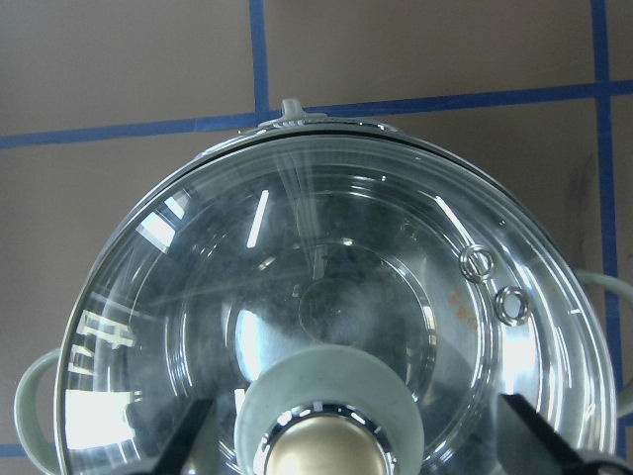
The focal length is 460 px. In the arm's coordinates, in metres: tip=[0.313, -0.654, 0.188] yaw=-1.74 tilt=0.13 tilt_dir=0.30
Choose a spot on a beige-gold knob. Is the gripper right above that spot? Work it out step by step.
Beige-gold knob: at (328, 444)
Going straight down, the gripper lands at: (353, 406)
Error right in the picture: about -0.008 m
Error up in the picture: about -0.005 m
Picture right, in the arm's axes = (cos(yaw), sin(yaw)) = (cos(-1.74), sin(-1.74)) = (-0.168, -0.986)
Picture up, in the arm's axes = (-sin(yaw), cos(yaw)) = (0.986, -0.168)
Move = error right * picture right + error up * picture up = -0.008 * (-0.168, -0.986) + (-0.005) * (0.986, -0.168) = (-0.004, 0.009) m
Target = tip + move = (0.313, -0.654) + (-0.004, 0.009) = (0.309, -0.645) m
Length of the move = sqrt((-0.004)^2 + 0.009^2) = 0.010 m
Lined up (within 0.02 m)? 0.010 < 0.02, so yes
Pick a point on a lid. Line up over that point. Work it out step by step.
Lid: at (242, 269)
Going straight down, the gripper lands at: (353, 406)
Error right in the picture: about -0.051 m
Error up in the picture: about 0.046 m
Picture right, in the arm's axes = (cos(yaw), sin(yaw)) = (cos(-1.74), sin(-1.74)) = (-0.168, -0.986)
Picture up, in the arm's axes = (-sin(yaw), cos(yaw)) = (0.986, -0.168)
Move = error right * picture right + error up * picture up = -0.051 * (-0.168, -0.986) + 0.046 * (0.986, -0.168) = (0.054, 0.043) m
Target = tip + move = (0.313, -0.654) + (0.054, 0.043) = (0.367, -0.611) m
Length of the move = sqrt(0.054^2 + 0.043^2) = 0.069 m
Lined up before the move (within 0.02 m)? 0.069 >= 0.02, so no
